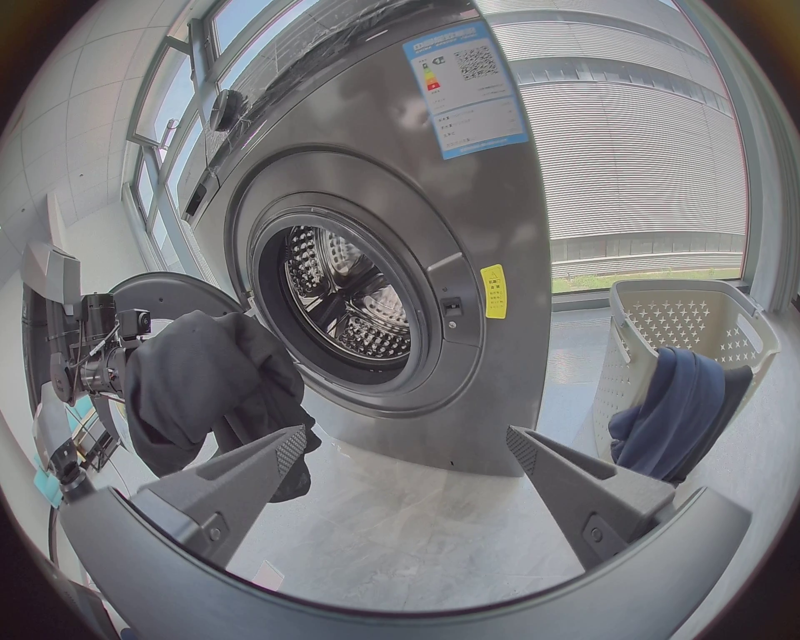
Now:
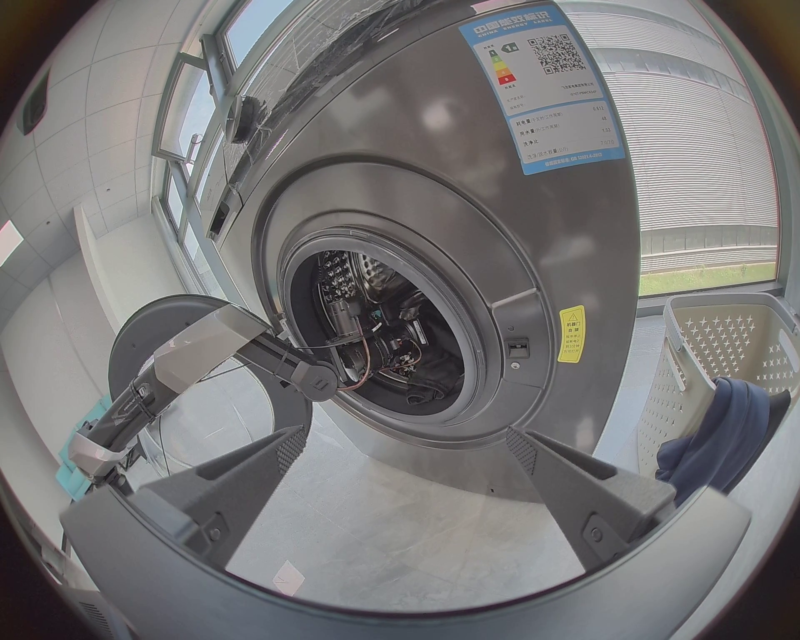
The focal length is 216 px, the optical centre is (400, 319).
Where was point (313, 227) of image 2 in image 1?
[280, 206]
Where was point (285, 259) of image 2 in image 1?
[255, 236]
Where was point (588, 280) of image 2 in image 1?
[504, 243]
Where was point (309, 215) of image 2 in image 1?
[278, 196]
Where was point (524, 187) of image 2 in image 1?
[447, 170]
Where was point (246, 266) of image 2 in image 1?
[218, 246]
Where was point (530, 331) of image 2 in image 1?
[461, 292]
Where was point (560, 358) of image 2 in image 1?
[488, 314]
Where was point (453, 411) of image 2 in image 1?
[404, 376]
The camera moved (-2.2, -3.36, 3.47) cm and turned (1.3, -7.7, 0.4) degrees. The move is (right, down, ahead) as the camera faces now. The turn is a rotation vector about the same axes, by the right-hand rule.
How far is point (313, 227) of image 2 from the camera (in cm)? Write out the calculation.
In image 1: (280, 206)
Lens distortion: too large to triangulate
Depth by eye ≈ 21.7 cm
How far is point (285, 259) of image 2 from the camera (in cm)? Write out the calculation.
In image 1: (255, 236)
Lens distortion: too large to triangulate
Depth by eye ≈ 26.7 cm
